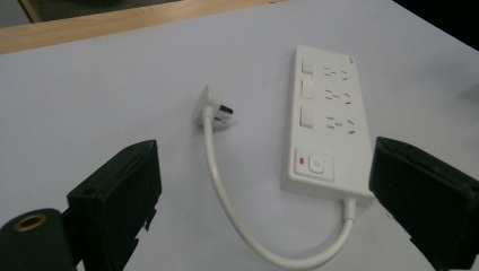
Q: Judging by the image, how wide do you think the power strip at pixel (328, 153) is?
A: I'd estimate 88 mm.
